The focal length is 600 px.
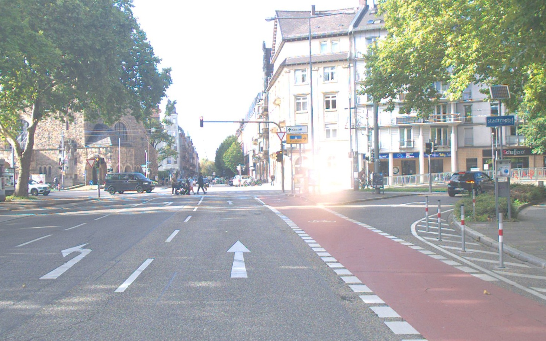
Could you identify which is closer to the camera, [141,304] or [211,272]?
[141,304]

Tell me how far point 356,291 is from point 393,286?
2.20 feet

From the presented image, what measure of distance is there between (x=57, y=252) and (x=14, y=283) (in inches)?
146

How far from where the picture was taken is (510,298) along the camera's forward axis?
768cm

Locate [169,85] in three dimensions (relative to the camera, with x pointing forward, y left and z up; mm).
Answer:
(45917, 7964, 6249)

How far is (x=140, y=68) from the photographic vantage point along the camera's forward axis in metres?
44.4

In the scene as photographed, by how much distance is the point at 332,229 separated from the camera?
16627mm

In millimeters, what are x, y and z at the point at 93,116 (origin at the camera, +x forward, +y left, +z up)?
(52367, 15790, 4552)

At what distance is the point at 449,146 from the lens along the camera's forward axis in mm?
75642

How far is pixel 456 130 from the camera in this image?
76.4m

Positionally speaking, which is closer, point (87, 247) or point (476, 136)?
point (87, 247)

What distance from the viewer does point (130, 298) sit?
24.3 feet

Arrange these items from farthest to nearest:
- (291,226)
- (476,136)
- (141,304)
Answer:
1. (476,136)
2. (291,226)
3. (141,304)

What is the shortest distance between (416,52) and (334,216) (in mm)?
11695

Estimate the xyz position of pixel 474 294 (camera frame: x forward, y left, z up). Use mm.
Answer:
(7948, -2644, -1551)

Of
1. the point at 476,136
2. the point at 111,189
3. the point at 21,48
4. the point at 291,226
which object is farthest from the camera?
the point at 476,136

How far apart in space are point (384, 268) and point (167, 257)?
3952mm

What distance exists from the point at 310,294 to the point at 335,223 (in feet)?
35.7

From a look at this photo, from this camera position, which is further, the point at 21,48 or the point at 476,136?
the point at 476,136

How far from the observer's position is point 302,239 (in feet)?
47.2

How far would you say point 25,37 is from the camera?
2534cm

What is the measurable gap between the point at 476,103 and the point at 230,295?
73330mm

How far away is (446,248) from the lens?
12704 mm
